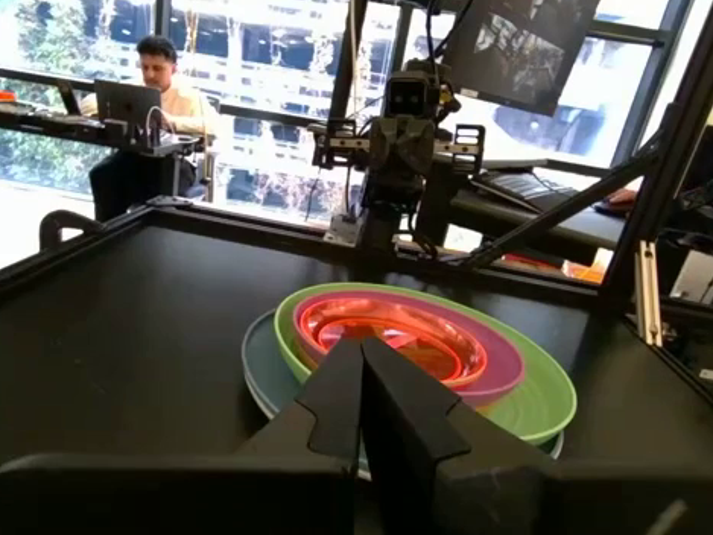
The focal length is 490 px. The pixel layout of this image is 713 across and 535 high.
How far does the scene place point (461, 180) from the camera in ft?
3.594

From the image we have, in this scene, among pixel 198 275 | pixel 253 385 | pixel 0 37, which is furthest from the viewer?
pixel 0 37

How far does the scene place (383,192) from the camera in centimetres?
72.3

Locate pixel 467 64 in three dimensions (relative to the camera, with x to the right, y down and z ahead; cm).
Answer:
(21.6, -40.1, 99.6)

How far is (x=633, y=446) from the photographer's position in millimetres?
430

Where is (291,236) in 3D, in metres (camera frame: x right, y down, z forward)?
(-0.102, -0.047, 0.748)

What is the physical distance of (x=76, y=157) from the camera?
120.01 inches

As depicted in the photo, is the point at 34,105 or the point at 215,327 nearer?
the point at 215,327

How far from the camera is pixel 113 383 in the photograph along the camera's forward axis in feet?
1.182

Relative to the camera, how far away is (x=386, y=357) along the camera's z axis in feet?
0.307

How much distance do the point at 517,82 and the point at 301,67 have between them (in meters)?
1.955

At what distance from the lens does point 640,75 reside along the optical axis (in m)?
3.036

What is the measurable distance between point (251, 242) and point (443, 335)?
0.378 m

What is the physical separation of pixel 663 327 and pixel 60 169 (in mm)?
3413

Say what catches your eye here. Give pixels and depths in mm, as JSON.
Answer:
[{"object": "laptop", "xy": [128, 104], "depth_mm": 2045}]

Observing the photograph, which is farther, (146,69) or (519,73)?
(146,69)

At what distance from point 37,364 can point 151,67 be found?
2.427 m

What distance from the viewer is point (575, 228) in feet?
3.154
